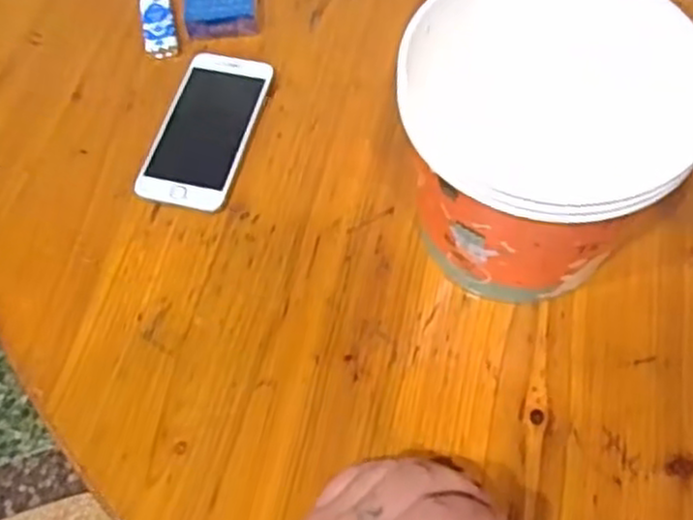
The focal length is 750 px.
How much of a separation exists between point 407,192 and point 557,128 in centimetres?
15.8

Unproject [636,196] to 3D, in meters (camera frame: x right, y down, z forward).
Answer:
(0.143, -0.032, 0.366)

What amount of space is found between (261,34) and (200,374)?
28.0 cm

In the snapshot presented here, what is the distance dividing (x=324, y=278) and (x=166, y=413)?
0.129 m

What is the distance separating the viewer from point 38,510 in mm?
1178

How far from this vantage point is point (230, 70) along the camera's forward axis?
0.570m

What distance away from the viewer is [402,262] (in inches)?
19.80

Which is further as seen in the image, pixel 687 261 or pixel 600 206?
pixel 687 261

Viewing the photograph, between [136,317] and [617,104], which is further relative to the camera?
[136,317]

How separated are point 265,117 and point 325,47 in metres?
0.084

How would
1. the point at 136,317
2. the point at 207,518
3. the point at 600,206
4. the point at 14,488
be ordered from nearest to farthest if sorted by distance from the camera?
the point at 600,206
the point at 207,518
the point at 136,317
the point at 14,488

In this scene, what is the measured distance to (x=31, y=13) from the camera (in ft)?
2.000

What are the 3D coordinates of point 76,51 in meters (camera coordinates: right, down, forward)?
(-0.212, -0.164, 0.591)

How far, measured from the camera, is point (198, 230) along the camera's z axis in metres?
0.517

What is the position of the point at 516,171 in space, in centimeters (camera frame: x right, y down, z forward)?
(8.6, -4.5, 37.7)

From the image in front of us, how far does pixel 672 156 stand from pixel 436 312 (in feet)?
0.588

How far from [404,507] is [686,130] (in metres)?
0.230

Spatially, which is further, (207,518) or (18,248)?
(18,248)

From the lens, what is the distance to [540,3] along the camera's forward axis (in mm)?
404

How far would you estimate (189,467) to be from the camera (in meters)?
0.444

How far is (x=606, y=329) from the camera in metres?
0.476

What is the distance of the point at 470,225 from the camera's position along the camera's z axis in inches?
16.12

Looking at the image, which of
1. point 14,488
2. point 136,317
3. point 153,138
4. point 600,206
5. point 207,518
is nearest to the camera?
point 600,206
